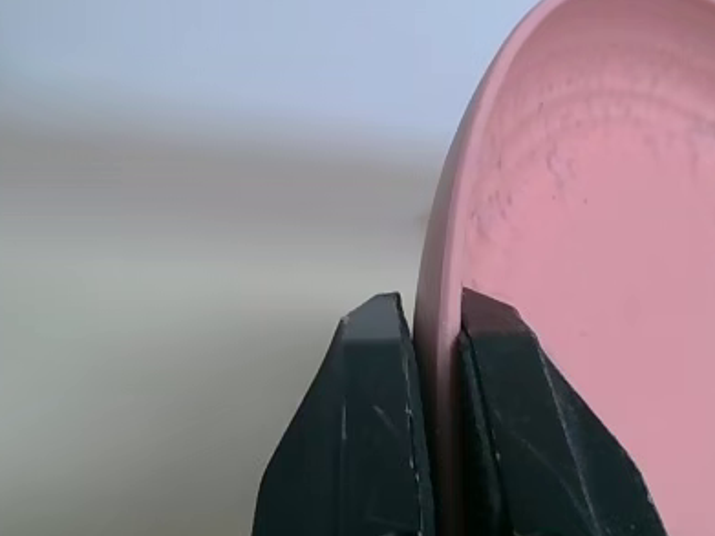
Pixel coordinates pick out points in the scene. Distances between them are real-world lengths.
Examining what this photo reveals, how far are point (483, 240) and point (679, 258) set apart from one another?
0.058 m

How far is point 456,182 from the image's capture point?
94 mm

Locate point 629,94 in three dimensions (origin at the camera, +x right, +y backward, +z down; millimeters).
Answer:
(63, -167, -40)

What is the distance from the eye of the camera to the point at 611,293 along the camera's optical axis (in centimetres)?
14.0

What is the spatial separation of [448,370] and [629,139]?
0.106 m

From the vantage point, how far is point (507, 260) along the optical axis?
0.127 metres

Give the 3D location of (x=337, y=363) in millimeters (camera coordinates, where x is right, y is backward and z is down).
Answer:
(-2, -75, 10)

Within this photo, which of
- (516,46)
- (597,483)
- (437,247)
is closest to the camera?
(597,483)

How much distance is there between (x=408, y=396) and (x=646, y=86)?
0.130 m

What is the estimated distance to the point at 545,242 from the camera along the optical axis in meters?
0.134

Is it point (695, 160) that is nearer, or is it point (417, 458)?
point (417, 458)

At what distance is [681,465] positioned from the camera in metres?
0.135

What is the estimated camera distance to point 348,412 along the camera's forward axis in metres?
0.069

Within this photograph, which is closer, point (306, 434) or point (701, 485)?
point (306, 434)

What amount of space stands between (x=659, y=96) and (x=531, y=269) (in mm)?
74

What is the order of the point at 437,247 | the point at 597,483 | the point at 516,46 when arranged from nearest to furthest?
1. the point at 597,483
2. the point at 437,247
3. the point at 516,46

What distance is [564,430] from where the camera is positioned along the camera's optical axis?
0.224ft

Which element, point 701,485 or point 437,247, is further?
point 701,485

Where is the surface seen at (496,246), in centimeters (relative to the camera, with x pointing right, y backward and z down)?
(2.4, -12.7, -0.4)

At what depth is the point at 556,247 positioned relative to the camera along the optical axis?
0.136 meters

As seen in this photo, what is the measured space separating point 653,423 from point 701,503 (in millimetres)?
18

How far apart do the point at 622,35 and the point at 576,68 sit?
1.7 cm

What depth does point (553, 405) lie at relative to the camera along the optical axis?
70 mm
